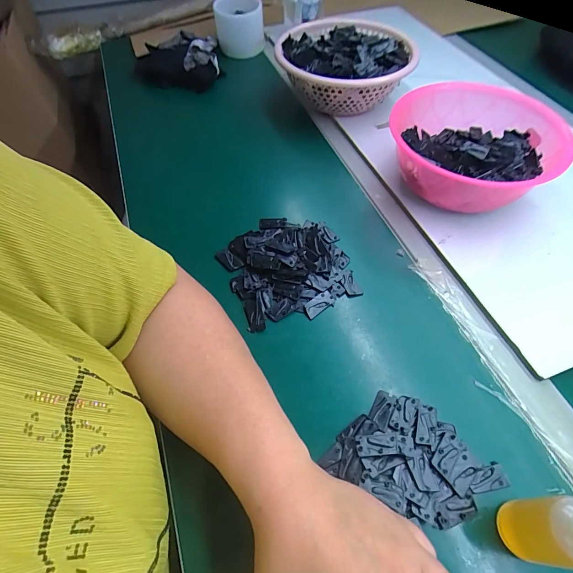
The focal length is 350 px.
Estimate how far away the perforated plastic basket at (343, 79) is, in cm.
54.9
